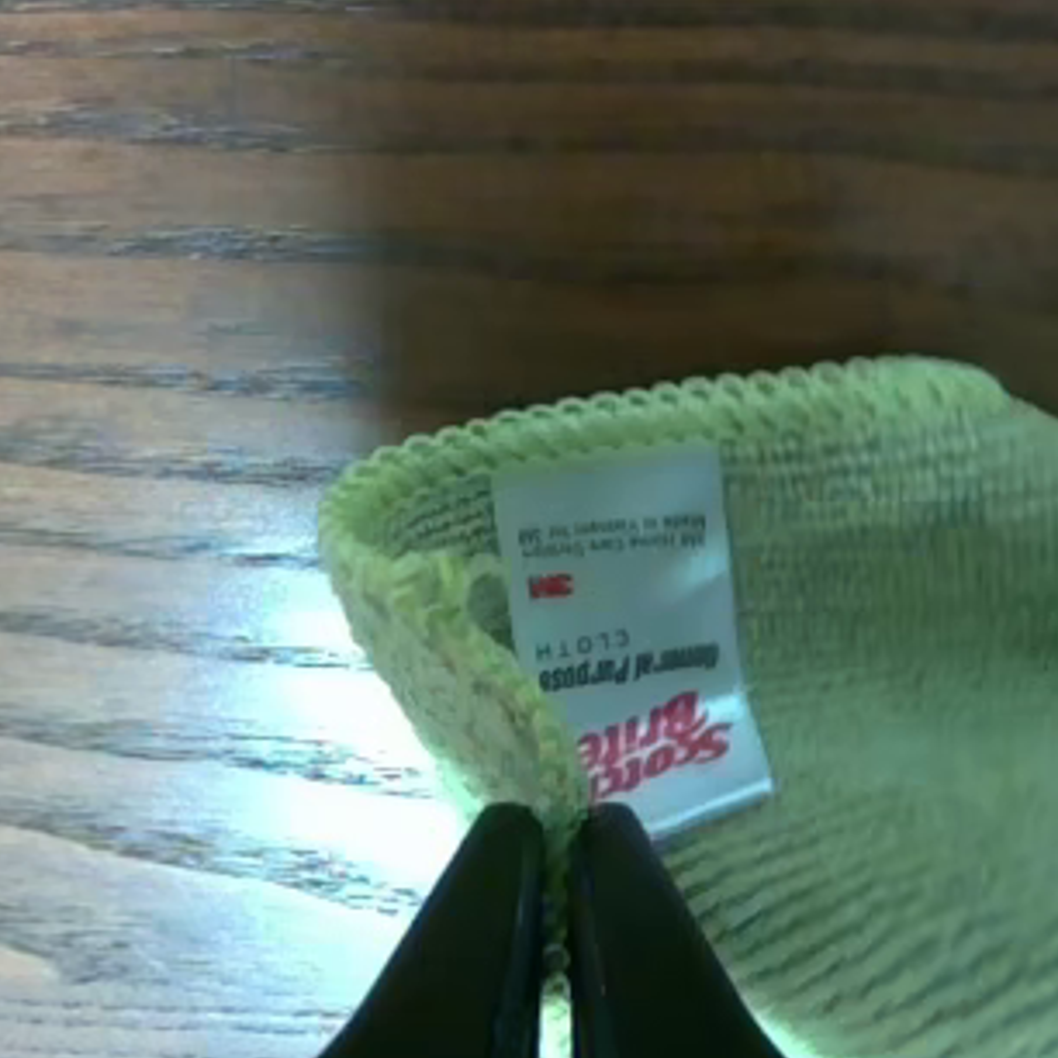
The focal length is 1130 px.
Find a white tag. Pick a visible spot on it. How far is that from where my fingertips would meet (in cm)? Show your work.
Where the fingertips would meet: at (537, 860), depth ≈ 9.5 cm
White tag: at (603, 523), depth ≈ 10.2 cm
Ahead = object depth - fingertip depth = 10.2 - 9.5 = 0.7 cm
Right of the fingertips ≈ 0.6 cm
Down from the fingertips ≈ -2.8 cm
Straight-line distance = sqrt(ahead^2 + right^2 + down^2) = sqrt(0.7^2 + 0.6^2 + (-2.8)^2) = 2.9 cm
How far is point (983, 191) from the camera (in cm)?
9.7
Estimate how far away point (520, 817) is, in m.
0.088
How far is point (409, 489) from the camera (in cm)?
10.4
